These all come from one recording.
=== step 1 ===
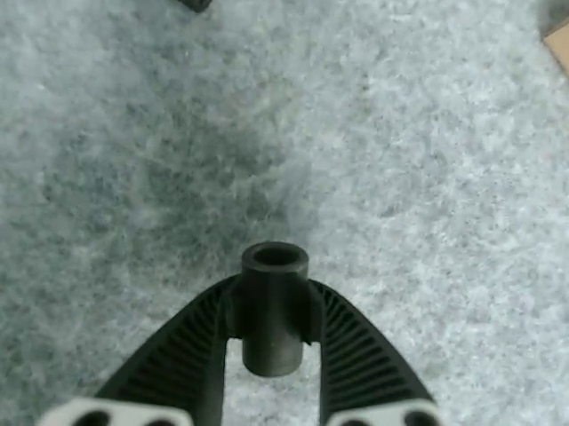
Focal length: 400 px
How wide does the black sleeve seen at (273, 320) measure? 1.0 inches
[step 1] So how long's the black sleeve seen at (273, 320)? 1.5 inches
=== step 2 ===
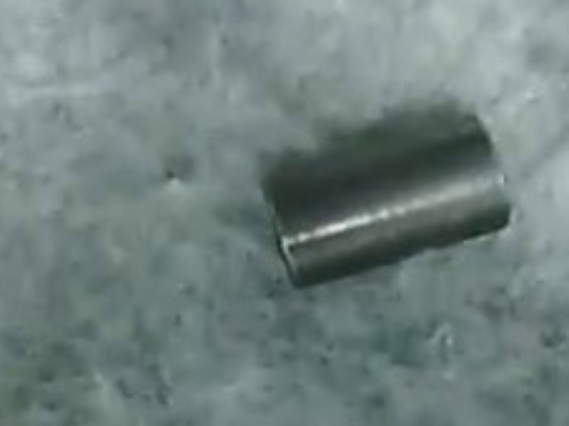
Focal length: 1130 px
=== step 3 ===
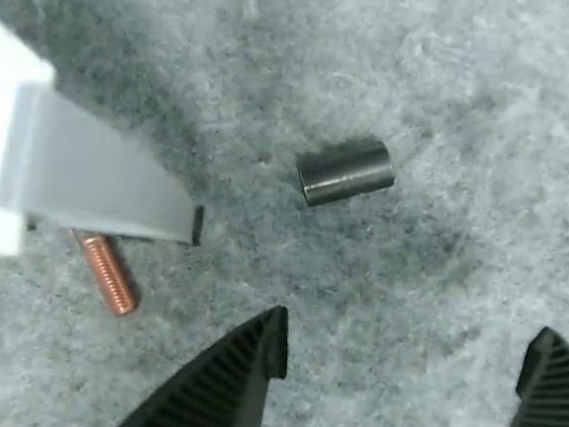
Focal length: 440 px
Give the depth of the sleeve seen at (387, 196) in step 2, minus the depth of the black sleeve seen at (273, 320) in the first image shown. 2.1 inches
